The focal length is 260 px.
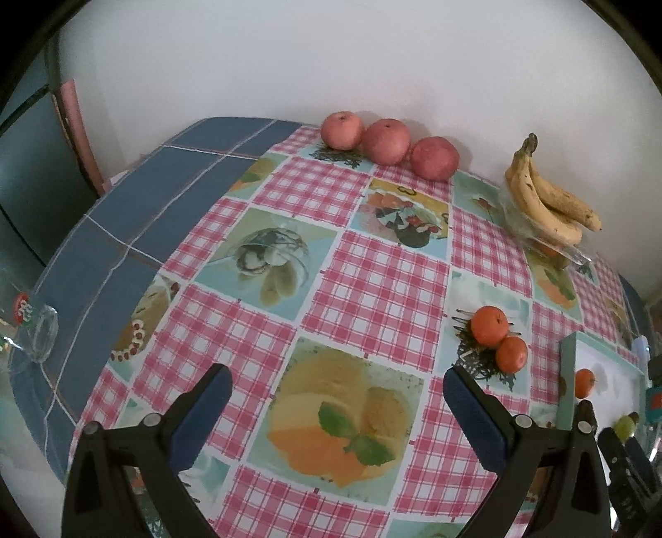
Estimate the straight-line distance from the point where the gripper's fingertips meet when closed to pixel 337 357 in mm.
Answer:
74

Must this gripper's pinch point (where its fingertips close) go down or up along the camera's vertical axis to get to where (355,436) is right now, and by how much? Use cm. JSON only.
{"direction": "down", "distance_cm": 7.5}

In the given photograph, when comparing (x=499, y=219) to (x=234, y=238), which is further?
(x=499, y=219)

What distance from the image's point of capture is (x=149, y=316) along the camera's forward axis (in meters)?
0.200

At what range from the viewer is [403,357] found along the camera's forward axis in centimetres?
20.6

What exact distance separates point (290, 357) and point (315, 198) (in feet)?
0.624

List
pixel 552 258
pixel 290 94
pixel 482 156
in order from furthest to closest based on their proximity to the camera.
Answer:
pixel 290 94
pixel 482 156
pixel 552 258

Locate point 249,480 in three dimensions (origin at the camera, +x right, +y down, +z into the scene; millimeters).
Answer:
(-64, 141, 143)

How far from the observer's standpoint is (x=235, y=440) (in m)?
0.159

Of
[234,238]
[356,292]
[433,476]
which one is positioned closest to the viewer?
[433,476]

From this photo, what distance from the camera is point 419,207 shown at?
0.992 ft

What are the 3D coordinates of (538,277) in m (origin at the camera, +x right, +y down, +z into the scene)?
(0.272, -0.018, 0.262)

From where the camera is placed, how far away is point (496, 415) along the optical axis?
65 mm

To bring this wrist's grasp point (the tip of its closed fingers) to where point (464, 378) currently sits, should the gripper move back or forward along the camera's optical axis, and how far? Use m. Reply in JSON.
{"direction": "back", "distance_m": 0.045}

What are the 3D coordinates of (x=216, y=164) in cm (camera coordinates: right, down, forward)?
(-18.8, -19.8, 33.3)

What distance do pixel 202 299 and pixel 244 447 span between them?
0.137 m

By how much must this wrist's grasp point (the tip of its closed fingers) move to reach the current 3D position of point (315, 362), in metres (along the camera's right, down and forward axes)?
(-0.015, 0.023, 0.067)

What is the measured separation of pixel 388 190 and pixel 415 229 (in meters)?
0.077

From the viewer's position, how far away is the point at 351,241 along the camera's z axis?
10.42 inches

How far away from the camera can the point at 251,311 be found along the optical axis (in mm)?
215

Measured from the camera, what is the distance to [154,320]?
20.0cm

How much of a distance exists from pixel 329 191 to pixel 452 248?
165 mm

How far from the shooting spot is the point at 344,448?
16.4 cm

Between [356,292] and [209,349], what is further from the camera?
[356,292]

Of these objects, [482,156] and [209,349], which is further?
[482,156]

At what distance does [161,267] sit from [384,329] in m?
0.238

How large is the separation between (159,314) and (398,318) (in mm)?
228
